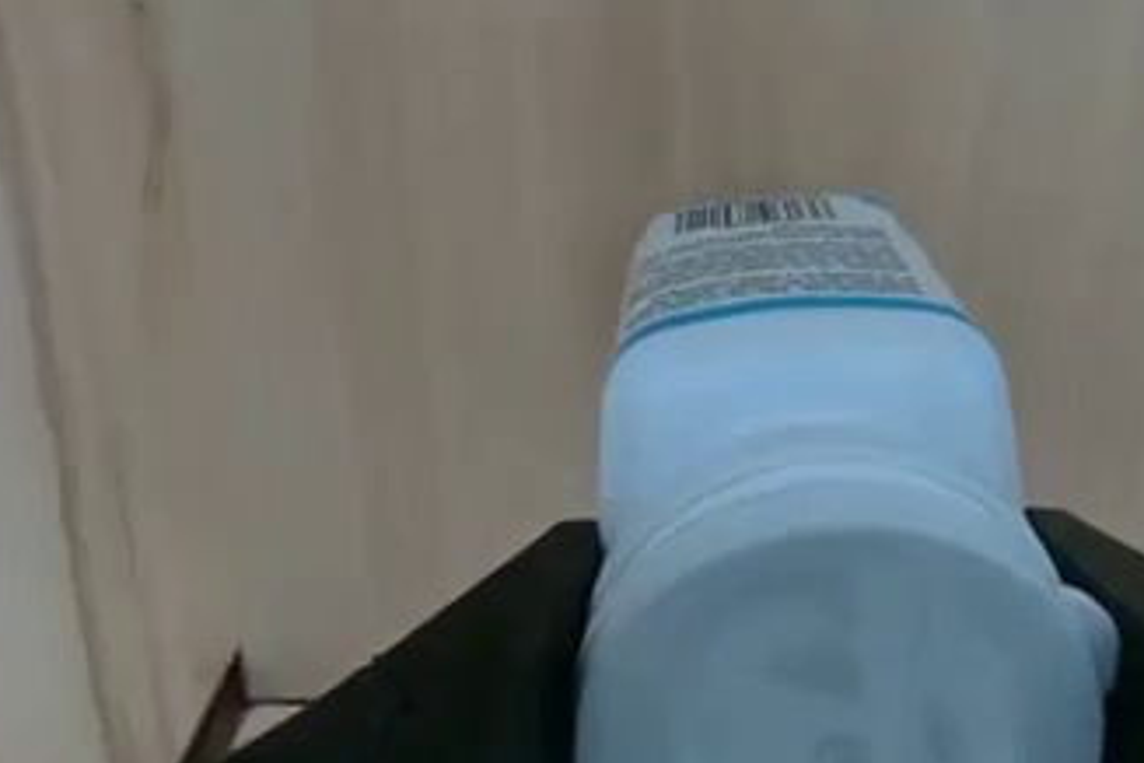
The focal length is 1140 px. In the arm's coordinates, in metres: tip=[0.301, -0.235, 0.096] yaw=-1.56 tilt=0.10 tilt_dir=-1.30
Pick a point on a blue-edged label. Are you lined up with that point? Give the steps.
Blue-edged label: pixel (781, 267)
Where the gripper would land: (799, 566)
Offset right in the picture ≈ -0.001 m
Offset up in the picture ≈ 0.027 m
Picture right, in the arm's axes = (cos(yaw), sin(yaw)) = (cos(-1.56), sin(-1.56)) = (0.011, -1.000)
Picture up, in the arm's axes = (-sin(yaw), cos(yaw)) = (1.000, 0.011)
Move = offset right · picture right + offset up · picture up = -0.001 · (0.011, -1.000) + 0.027 · (1.000, 0.011) = (0.027, 0.001) m
Goal = tip + move = (0.301, -0.235) + (0.027, 0.001) = (0.328, -0.234) m
Distance to move = √(0.027² + 0.001²) = 0.027 m
Lined up (within 0.02 m)? 0.027 ≥ 0.02, so no
